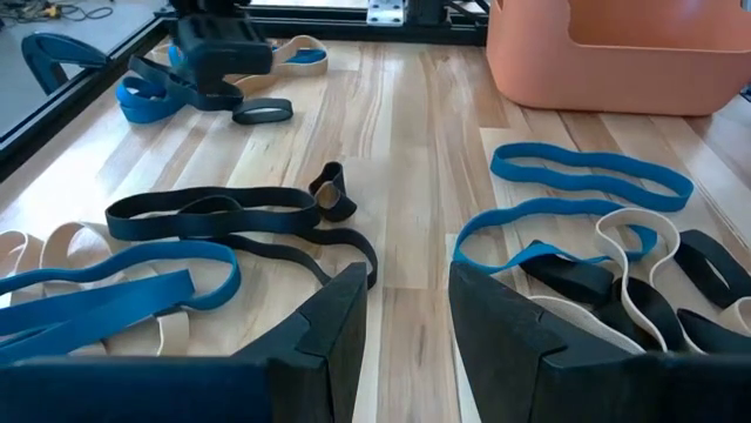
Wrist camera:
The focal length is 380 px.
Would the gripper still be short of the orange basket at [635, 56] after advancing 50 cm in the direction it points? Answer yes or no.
No

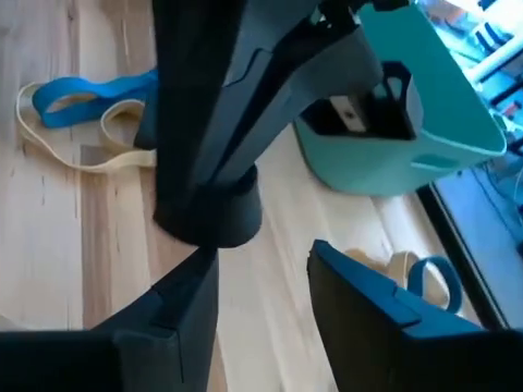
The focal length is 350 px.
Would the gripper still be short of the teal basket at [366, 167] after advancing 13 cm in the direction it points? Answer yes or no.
Yes

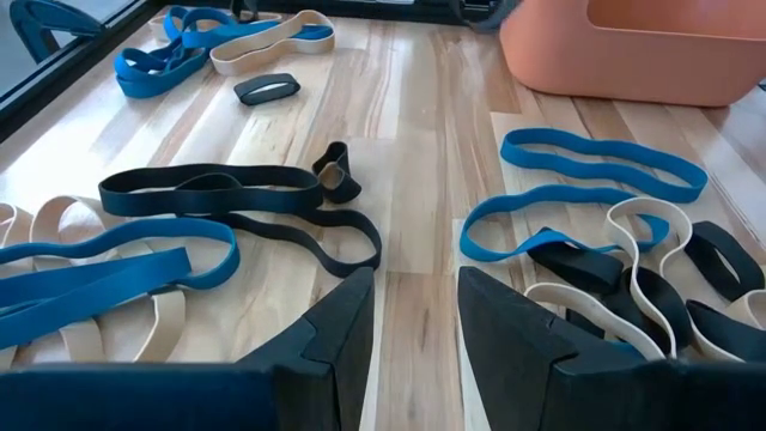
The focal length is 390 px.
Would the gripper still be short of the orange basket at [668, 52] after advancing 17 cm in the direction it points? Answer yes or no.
Yes

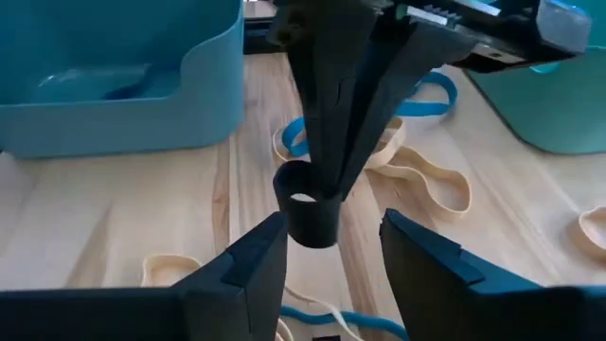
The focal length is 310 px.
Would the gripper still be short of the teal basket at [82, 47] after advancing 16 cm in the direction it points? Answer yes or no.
Yes

